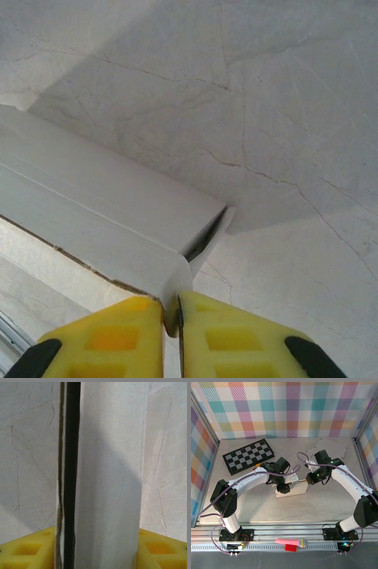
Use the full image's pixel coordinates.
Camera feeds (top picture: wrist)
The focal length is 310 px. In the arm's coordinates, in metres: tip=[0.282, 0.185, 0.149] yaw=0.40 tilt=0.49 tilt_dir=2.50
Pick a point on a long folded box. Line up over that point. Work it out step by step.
Long folded box: pixel (76, 197)
Spot straight below the gripper: (184, 287)
Error right in the picture ≈ -0.050 m
Error up in the picture ≈ 0.031 m
Picture right, in the arm's axes = (cos(yaw), sin(yaw)) = (cos(0.40), sin(0.40)) = (0.921, 0.389)
Picture up, in the arm's axes = (-sin(yaw), cos(yaw)) = (-0.389, 0.921)
Move = error right × picture right + error up × picture up = -0.050 × (0.921, 0.389) + 0.031 × (-0.389, 0.921) = (-0.058, 0.009) m
Goal = tip + move = (0.282, 0.185) + (-0.058, 0.009) = (0.224, 0.194) m
Distance to move = √((-0.058)² + 0.009²) = 0.059 m
Lined up to begin with (within 0.02 m)? 0.059 ≥ 0.02, so no
